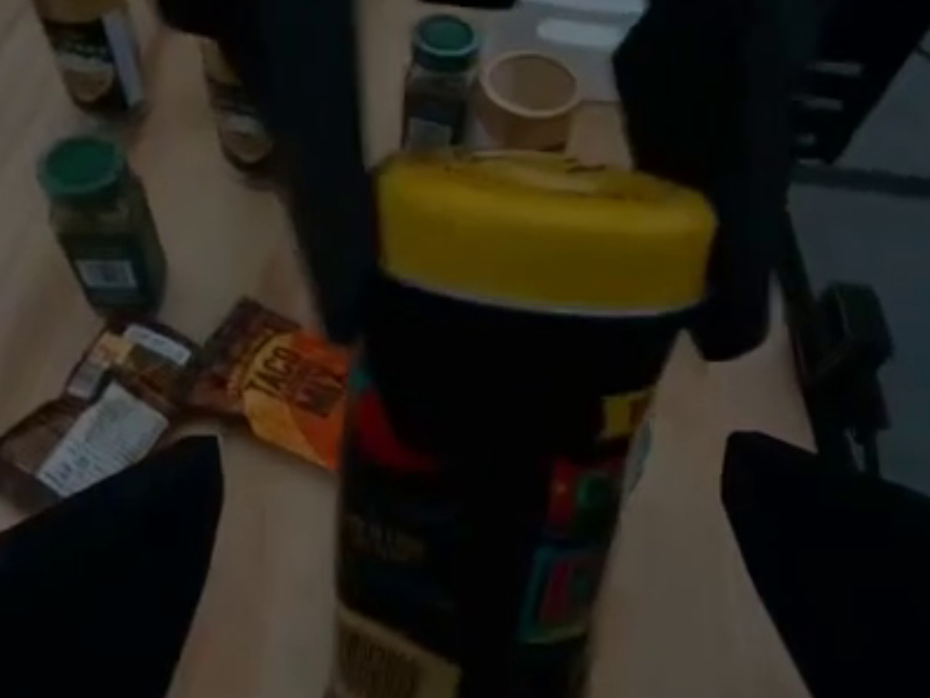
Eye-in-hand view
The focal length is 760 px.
1. In the camera image, which way does the gripper travel when it goes straight from the green lid near x=85, y=166 over to the yellow lid near x=531, y=229: left or right?
right
2. If a torch held at the camera lights two identical objects, which ends up lit more strongly, the green lid near x=85, y=166 or the yellow lid near x=531, y=229?
the yellow lid
3. Does the brown packet near x=94, y=428 miss out on being the more distant of it and the yellow lid near x=531, y=229 from the lens?
no
4. If the yellow lid near x=531, y=229 were pushed straight toward the brown packet near x=94, y=428, which way would it move from the camera's view, left or right?
left
5. Does hugging the right side of the frame give less or more clearance from the green lid near x=85, y=166 than hugging the left side?
more
6. If this image were a map with north pointing down, which of the brown packet near x=94, y=428 or the green lid near x=85, y=166 would lie further north?
the brown packet
